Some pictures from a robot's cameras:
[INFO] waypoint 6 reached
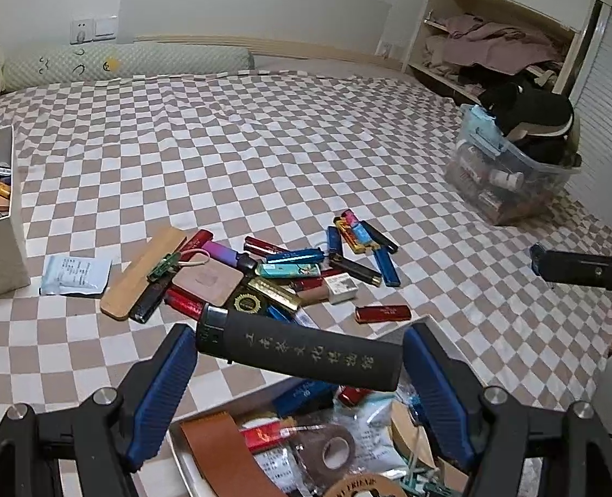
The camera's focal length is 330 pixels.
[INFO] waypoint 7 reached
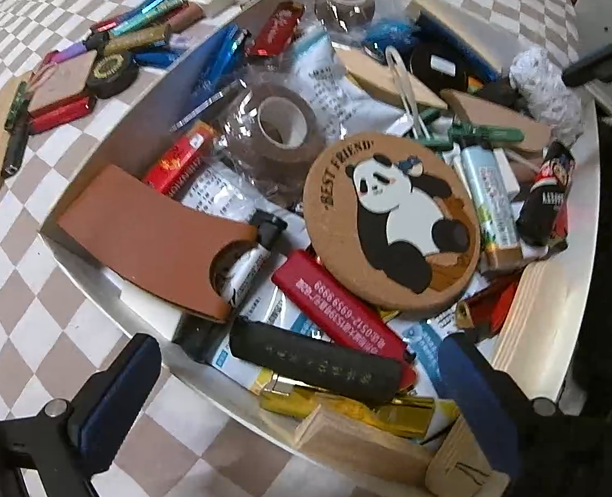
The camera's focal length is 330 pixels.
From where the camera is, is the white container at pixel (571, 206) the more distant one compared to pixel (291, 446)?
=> yes
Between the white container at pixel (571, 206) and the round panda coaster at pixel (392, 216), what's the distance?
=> around 5.9 inches
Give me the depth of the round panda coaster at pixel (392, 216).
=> around 6.1 inches
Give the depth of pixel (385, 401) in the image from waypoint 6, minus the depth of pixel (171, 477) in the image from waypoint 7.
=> 6.3 inches
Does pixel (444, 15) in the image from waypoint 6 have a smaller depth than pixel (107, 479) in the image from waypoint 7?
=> no
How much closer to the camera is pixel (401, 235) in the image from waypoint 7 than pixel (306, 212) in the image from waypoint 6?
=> 16.4 inches
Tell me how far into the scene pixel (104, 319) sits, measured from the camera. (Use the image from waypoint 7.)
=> around 6.6 inches
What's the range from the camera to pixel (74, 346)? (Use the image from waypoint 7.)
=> around 6.3 inches
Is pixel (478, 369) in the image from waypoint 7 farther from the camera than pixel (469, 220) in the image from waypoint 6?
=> no
